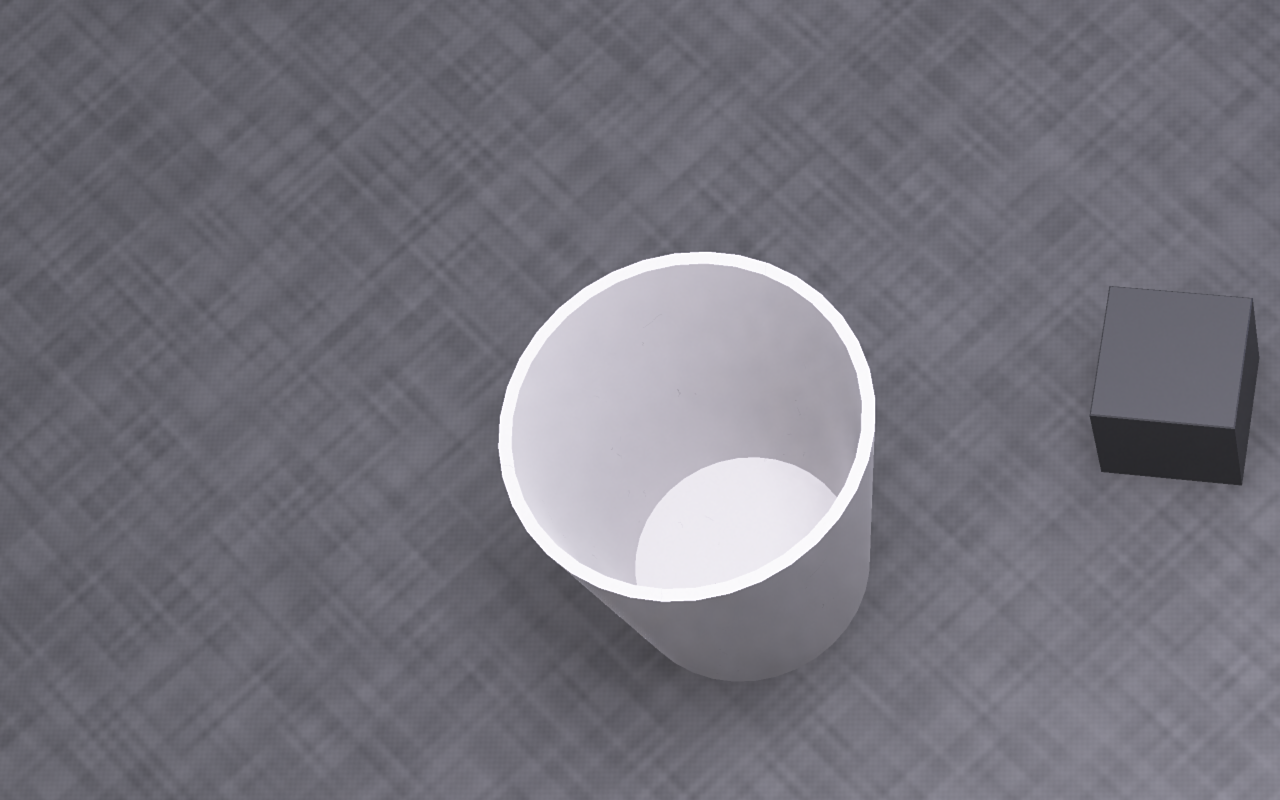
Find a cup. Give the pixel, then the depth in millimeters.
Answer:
[701, 459], 975 millimeters

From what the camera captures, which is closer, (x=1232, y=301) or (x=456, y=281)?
(x=1232, y=301)

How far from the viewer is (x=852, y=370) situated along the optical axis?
2.932 ft

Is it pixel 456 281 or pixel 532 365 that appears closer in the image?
pixel 532 365

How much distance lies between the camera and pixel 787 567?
873 millimetres

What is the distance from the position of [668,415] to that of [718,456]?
26mm

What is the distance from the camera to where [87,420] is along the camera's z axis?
1.022 metres

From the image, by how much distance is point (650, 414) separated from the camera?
0.953 metres

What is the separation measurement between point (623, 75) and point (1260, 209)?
0.567 ft

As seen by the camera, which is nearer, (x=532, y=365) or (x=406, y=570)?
(x=532, y=365)

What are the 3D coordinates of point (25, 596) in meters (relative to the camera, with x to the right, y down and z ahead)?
(-0.158, 0.050, 1.004)

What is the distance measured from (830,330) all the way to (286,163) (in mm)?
205

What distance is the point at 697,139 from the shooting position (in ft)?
3.354

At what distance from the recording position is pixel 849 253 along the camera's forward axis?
1.000 m

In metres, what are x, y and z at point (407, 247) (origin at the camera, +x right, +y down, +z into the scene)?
(-0.061, -0.040, 1.025)

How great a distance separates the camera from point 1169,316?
3.076 feet

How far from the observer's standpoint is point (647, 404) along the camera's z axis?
0.949m

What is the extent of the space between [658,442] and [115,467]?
15.0 cm
